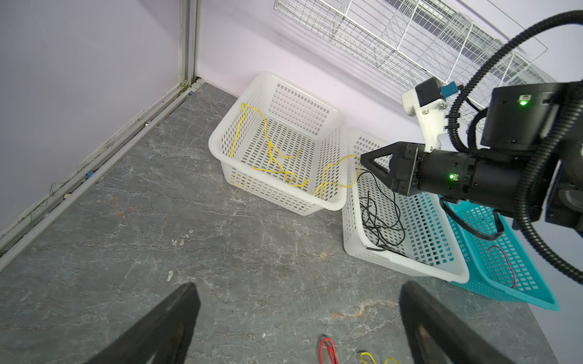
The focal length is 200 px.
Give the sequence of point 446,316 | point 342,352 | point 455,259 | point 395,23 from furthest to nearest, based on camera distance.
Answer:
point 395,23
point 455,259
point 342,352
point 446,316

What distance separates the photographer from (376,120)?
0.639 meters

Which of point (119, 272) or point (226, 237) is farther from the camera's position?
point (226, 237)

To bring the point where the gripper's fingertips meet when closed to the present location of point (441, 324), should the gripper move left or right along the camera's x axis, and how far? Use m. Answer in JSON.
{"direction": "right", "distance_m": 0.050}

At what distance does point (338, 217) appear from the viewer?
0.497 m

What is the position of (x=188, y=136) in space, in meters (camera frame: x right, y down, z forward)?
(-0.238, -0.088, 0.456)

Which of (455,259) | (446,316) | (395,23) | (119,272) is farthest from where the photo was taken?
(395,23)

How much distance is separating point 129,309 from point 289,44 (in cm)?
59.0

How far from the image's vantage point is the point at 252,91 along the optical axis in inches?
18.65

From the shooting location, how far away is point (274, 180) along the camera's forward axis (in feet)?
1.131

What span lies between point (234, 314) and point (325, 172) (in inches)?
12.67

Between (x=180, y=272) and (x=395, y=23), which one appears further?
(x=395, y=23)

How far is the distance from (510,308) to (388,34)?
753 millimetres

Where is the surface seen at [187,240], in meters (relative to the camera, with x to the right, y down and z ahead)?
(-0.178, 0.095, 0.337)

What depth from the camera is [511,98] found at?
201 mm

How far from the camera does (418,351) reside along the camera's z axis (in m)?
0.080

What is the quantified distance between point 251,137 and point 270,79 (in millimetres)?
167

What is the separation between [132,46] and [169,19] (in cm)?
12.6

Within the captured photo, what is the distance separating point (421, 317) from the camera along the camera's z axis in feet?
0.260

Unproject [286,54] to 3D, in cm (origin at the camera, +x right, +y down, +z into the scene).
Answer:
(-2.3, -31.4, 55.0)

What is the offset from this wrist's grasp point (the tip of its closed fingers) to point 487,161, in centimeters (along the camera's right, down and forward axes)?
(21.8, -6.9, 13.8)

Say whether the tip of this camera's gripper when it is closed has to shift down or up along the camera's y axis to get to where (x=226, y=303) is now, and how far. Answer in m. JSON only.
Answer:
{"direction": "down", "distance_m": 0.125}

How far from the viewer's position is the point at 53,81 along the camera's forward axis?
0.280 metres

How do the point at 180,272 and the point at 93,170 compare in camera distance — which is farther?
the point at 93,170

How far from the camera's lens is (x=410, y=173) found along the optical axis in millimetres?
266

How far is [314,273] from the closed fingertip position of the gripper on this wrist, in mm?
323

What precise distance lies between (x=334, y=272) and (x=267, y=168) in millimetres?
257
